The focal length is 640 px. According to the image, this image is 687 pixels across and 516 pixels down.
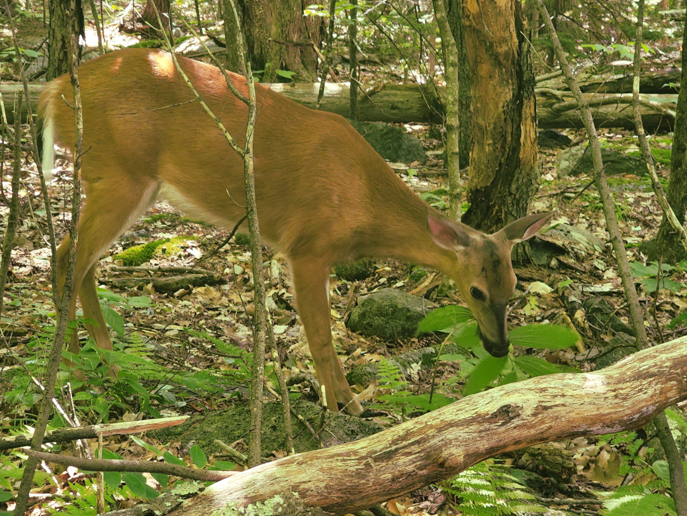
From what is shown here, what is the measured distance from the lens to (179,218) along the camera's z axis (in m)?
7.91

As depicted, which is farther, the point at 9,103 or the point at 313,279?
the point at 9,103

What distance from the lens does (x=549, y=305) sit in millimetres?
5498

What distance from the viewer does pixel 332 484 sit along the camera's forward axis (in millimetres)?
1881

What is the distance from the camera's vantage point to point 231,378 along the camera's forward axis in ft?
13.1

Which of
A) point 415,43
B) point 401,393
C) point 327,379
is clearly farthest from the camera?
point 415,43

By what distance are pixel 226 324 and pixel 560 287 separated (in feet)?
9.50

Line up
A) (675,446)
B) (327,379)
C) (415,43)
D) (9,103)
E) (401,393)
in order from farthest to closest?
(415,43) → (9,103) → (327,379) → (401,393) → (675,446)

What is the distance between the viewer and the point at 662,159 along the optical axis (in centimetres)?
848

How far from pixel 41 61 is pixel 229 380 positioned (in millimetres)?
9054

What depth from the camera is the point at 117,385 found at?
12.6 feet

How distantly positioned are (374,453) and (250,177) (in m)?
1.08

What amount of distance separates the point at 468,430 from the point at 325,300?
2574 millimetres

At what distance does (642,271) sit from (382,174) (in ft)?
6.26

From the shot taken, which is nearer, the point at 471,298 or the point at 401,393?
the point at 401,393

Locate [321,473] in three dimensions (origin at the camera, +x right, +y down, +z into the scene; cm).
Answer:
(-7, 63, 191)

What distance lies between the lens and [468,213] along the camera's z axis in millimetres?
5887

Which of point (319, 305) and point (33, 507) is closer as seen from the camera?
point (33, 507)

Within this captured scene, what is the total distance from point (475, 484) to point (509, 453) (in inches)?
47.0

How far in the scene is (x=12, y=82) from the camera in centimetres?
927

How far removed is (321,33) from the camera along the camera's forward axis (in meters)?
10.7

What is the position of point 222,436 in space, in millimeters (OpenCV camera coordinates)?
(-641, 937, 3384)

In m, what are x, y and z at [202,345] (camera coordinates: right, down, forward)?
(-1.11, 0.69, 5.05)
